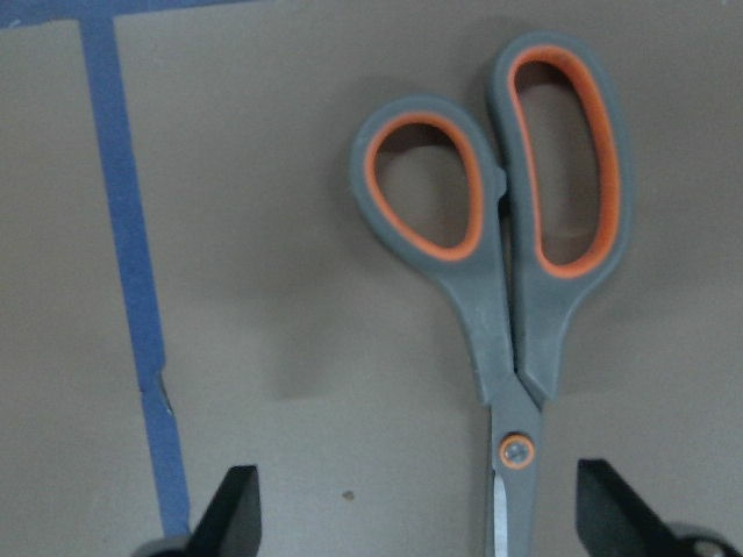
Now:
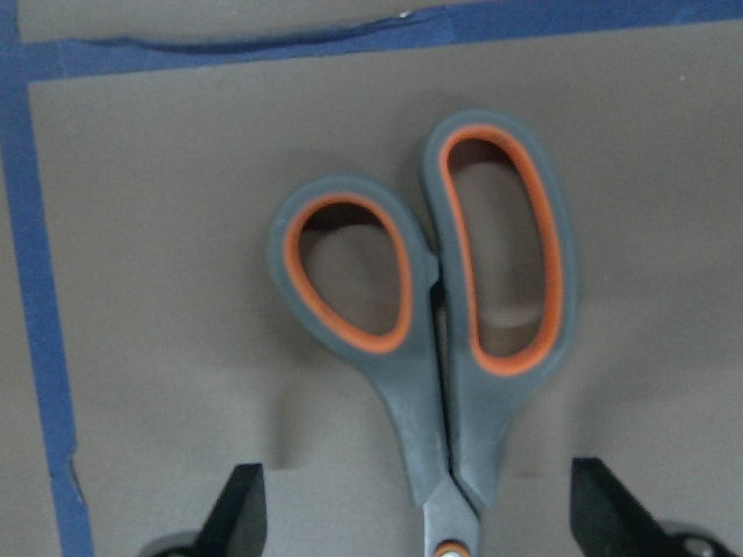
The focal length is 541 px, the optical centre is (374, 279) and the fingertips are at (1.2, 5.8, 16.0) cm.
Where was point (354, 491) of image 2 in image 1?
[424, 395]
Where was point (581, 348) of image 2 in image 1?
[636, 251]
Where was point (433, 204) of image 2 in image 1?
[500, 121]
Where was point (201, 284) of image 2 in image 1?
[282, 205]
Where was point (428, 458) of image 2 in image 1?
[496, 356]
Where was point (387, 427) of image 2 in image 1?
[457, 333]
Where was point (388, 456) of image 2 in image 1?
[455, 361]
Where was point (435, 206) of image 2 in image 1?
[503, 122]
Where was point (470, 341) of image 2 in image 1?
[535, 247]
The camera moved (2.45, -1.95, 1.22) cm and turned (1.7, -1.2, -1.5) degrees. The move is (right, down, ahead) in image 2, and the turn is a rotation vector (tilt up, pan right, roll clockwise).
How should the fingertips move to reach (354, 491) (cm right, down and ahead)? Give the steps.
Match in image 1: (424, 395)
Lens distortion: small
Corrected for the turn = (424, 395) rotated by (-1.7, 1.2, 1.5) degrees = (433, 414)
Disparity in x = 433 - 354 = 79 px
Pixels from centre = 433 - 374 = 59 px
Depth = (focal length * move right - pixels from centre * move ahead) / disparity = (541 * 2.45 - 59 * 1.22) / 79 = (1325.45 - 71.98) / 79 = 1253.47 / 79 = 15.9 cm
Right of the camera = (x - centre x) * depth / focal length = (354 - 374) * 15.9 / 541 = -0.6 cm
Down from the camera = (y - centre y) * depth / focal length = (491 - 279) * 15.9 / 541 = 6.2 cm
From the fingertips = (right, down, depth) - fingertips = (-0.6, 6.2, 15.9) - (1.2, 5.8, 16.0) = (-1.8, 0.4, -0.1) cm
If I closed now, would that point be between the fingertips? yes
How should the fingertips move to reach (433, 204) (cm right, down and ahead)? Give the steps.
Match in image 1: (500, 121)
Lens distortion: small
Corrected for the turn = (500, 121) rotated by (-1.7, 1.2, 1.5) degrees = (515, 141)
Disparity in x = 515 - 433 = 82 px
Pixels from centre = 515 - 374 = 141 px
Depth = (focal length * move right - pixels from centre * move ahead) / disparity = (541 * 2.45 - 141 * 1.22) / 82 = (1325.45 - 172.02) / 82 = 1153.43 / 82 = 14.1 cm
Right of the camera = (x - centre x) * depth / focal length = (433 - 374) * 14.1 / 541 = 1.5 cm
Down from the camera = (y - centre y) * depth / focal length = (204 - 279) * 14.1 / 541 = -2.0 cm
From the fingertips = (right, down, depth) - fingertips = (1.5, -2.0, 14.1) - (1.2, 5.8, 16.0) = (0.3, -7.8, -1.9) cm
If I closed now, would that point be between the fingertips? no
